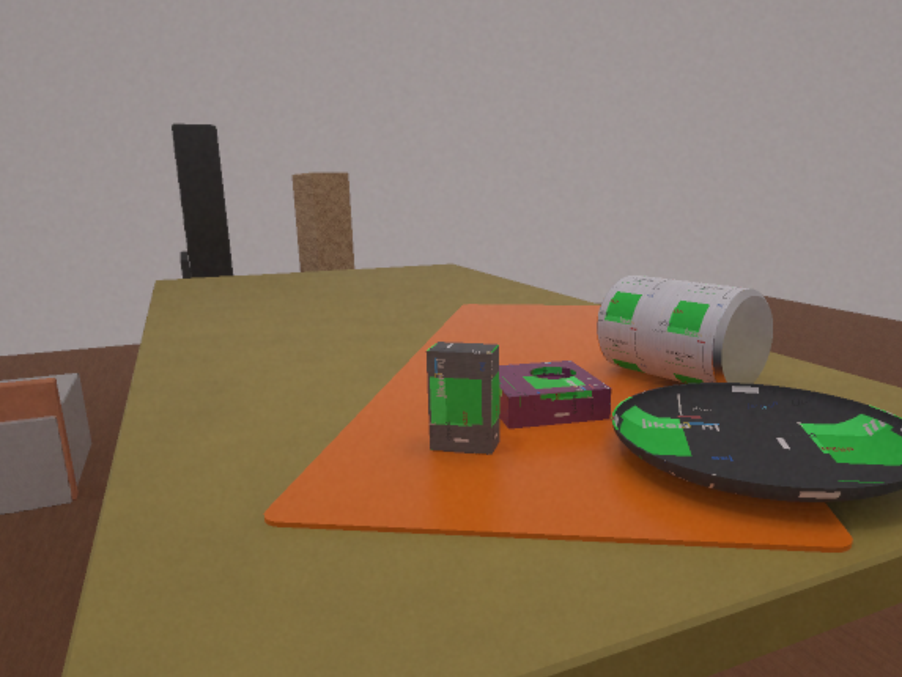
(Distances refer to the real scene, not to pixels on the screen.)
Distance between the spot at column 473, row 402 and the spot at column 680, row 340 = 174 mm
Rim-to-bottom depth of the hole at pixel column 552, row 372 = 7 mm
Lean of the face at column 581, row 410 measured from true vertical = 0 degrees
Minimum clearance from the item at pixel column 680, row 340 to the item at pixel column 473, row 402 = 152 mm
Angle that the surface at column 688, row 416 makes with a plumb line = 88 degrees
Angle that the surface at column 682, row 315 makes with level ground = 59 degrees
